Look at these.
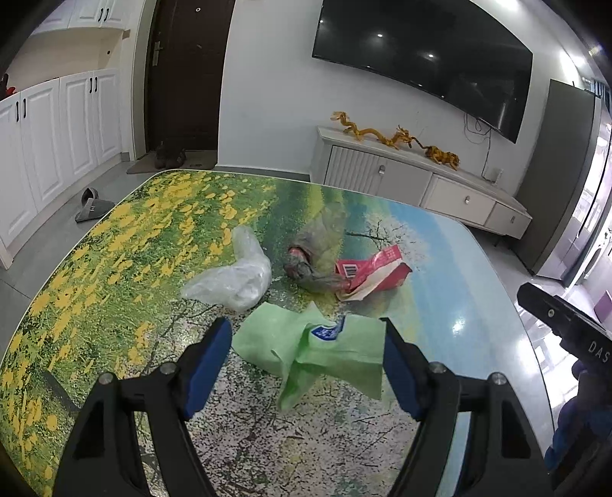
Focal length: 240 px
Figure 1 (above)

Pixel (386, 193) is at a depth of 116.4 centimeters.
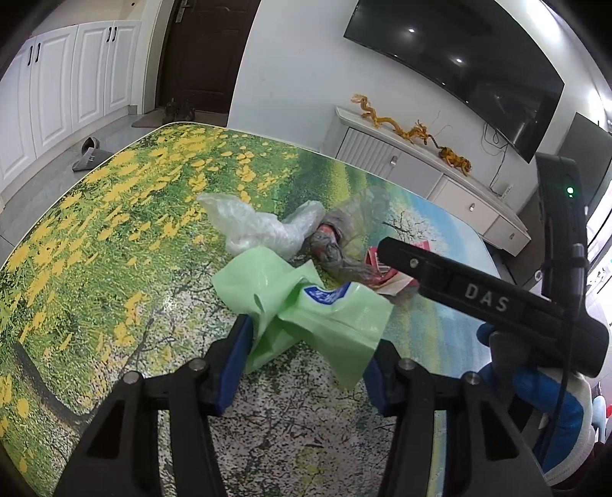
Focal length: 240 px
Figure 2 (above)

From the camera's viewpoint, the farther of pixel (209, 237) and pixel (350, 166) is pixel (350, 166).
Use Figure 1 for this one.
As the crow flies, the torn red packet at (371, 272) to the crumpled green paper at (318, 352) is 9.9 centimeters.
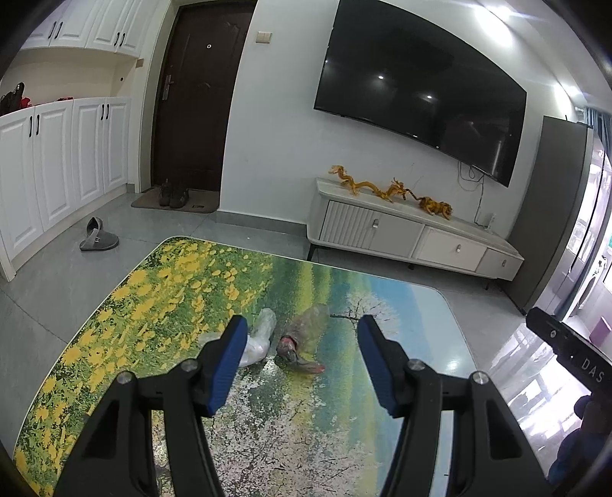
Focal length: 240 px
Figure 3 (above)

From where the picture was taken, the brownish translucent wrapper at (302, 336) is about 26.8 centimeters away.
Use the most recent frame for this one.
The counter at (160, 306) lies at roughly 27.6 centimeters from the camera.
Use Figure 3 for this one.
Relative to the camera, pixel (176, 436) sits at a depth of 4.2 centimeters.
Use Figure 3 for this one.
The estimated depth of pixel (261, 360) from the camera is 23.8 centimeters.
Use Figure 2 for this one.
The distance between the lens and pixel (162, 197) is 17.9 centimeters.
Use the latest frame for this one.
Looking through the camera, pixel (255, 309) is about 31.5 centimeters away.
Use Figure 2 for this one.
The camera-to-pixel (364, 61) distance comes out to 88.7 centimeters.
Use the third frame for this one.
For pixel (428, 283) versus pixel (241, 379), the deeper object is pixel (428, 283).
